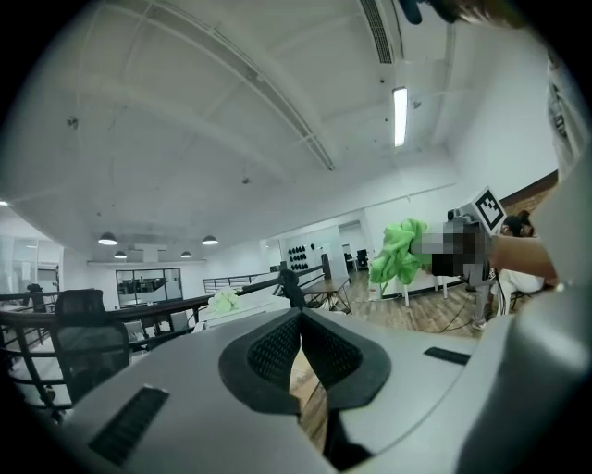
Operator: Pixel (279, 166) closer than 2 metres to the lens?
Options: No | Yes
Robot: No
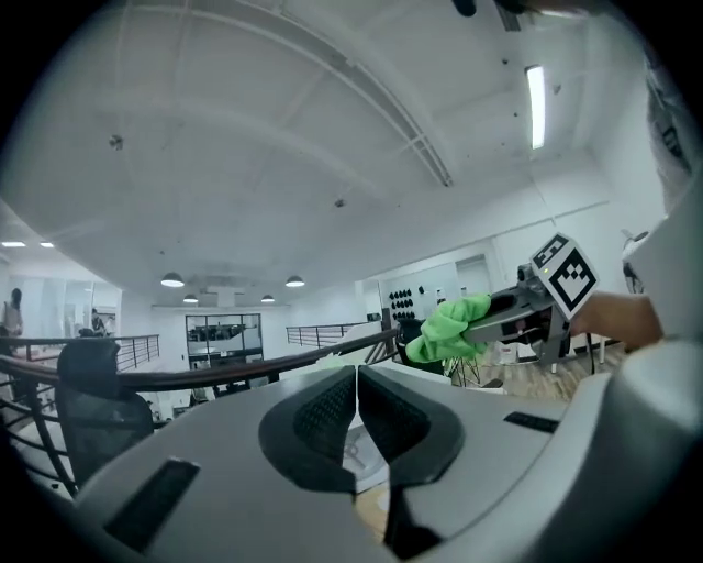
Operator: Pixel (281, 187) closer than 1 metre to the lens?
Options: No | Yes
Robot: No
